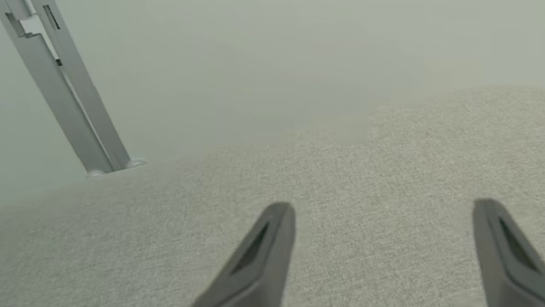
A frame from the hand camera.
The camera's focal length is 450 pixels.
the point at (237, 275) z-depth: 87 millimeters
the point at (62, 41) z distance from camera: 729 millimeters
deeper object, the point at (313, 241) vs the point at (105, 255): The point at (105, 255)
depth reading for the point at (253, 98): 782 millimeters
